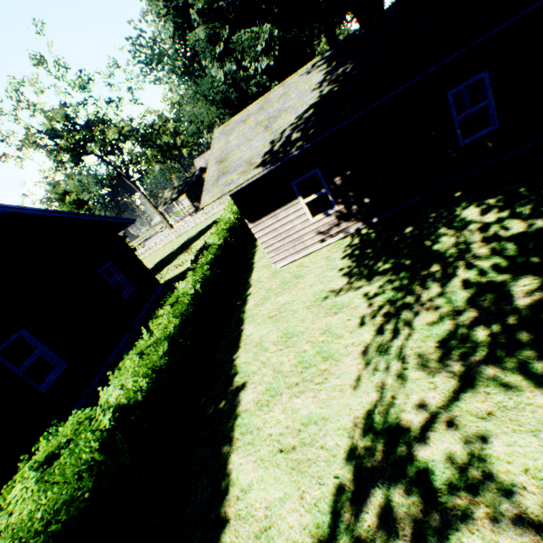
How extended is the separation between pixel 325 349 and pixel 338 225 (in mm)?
5285

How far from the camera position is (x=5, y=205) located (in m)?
8.19

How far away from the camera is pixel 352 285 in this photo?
7301 millimetres

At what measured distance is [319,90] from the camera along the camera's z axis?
9227 mm

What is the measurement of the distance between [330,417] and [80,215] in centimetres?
1184

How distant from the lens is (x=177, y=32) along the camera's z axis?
2053 cm

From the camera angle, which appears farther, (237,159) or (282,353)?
(237,159)

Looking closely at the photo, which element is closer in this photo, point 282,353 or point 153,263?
point 282,353

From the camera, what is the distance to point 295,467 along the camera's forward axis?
4.21m

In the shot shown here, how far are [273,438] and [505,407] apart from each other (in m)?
3.47

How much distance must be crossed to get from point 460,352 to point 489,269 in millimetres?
2112

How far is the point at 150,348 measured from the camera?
671 cm

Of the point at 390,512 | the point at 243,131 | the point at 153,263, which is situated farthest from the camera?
the point at 153,263

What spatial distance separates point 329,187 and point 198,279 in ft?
17.9

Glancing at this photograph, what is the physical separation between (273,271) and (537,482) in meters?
8.76

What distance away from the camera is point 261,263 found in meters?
12.4

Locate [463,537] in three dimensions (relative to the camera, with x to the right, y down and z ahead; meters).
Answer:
(1.96, 2.71, 2.77)

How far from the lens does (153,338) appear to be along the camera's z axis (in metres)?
6.99

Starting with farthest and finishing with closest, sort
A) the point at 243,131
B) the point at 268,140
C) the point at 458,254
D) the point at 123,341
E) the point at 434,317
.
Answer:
the point at 243,131 → the point at 123,341 → the point at 268,140 → the point at 458,254 → the point at 434,317

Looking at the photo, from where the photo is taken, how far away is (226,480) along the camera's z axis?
4641mm

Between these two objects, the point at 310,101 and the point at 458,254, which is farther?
the point at 310,101

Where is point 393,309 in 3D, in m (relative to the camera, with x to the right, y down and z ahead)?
(2.61, 0.81, 5.82)

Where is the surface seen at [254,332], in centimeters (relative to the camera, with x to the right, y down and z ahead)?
(-51, 179, 801)
